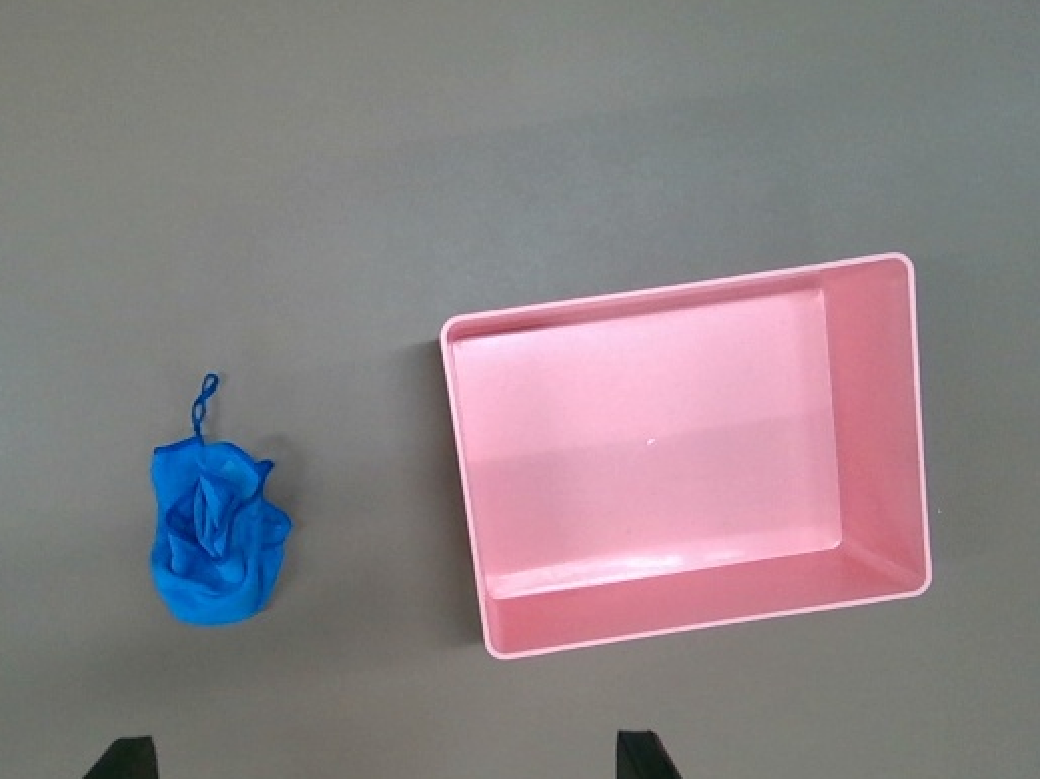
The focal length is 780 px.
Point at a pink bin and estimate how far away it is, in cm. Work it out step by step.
Location: (694, 453)
Opposite edges: (463, 490), (921, 424)
Span in the image = sqrt((921 - 463)**2 + (490 - 424)**2) = 463 px
Actual span ~ 33.3 cm
Distance from the camera = focal length * actual span / span in the image = 780 * 33.3 / 463 = 56.1 cm
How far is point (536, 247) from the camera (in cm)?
59.8
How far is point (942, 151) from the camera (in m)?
0.59
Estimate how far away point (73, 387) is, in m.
0.61
